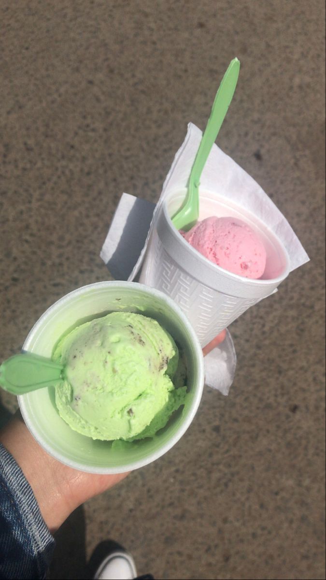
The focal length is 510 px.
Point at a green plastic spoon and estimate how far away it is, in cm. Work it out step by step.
Location: (205, 146)
Edge pixels: (180, 228), (236, 59)
Size in the image = sqrt((236 - 180)^2 + (228 - 59)^2) = 178 px
True size: about 11.0 cm
Depth = focal length * true size / size in the image = 510 * 11.0 / 178 = 31.5 cm
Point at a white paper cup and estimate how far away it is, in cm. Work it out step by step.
Location: (44, 398)
Edge pixels: (86, 470), (129, 282)
Size in the image = sqrt((129 - 86)^2 + (470 - 282)^2) = 193 px
True size: about 10.1 cm
Depth = focal length * true size / size in the image = 510 * 10.1 / 193 = 26.7 cm
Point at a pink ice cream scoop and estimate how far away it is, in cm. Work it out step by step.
Location: (229, 245)
Edge pixels: (193, 226), (265, 264)
Size in the image = sqrt((265 - 193)^2 + (264 - 226)^2) = 81 px
True size: about 5.2 cm
Depth = focal length * true size / size in the image = 510 * 5.2 / 81 = 32.7 cm
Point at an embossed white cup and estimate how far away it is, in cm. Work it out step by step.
Location: (204, 275)
Edge pixels: (150, 235), (263, 297)
Size in the image = sqrt((263 - 150)^2 + (297 - 235)^2) = 129 px
True size: about 8.0 cm
Depth = focal length * true size / size in the image = 510 * 8.0 / 129 = 31.6 cm
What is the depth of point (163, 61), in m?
0.476
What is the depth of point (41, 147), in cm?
45.0
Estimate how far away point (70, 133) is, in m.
0.455
